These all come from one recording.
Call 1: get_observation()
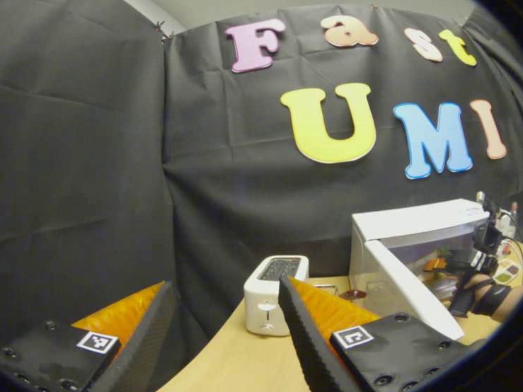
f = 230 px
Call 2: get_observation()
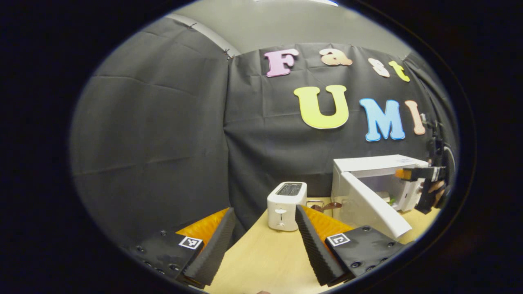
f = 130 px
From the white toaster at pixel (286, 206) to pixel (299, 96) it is 28 inches.
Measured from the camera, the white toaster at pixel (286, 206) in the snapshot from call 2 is 16 inches away.
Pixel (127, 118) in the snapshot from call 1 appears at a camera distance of 25 inches.
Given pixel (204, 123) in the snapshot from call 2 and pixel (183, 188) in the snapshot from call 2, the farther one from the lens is pixel (204, 123) in the snapshot from call 2.
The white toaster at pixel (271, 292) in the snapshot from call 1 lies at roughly 18 inches from the camera.
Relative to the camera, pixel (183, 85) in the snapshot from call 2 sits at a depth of 21 inches.
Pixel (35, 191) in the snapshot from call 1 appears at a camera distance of 13 inches.
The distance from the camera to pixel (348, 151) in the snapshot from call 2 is 26 inches.
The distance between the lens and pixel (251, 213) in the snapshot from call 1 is 32 inches.
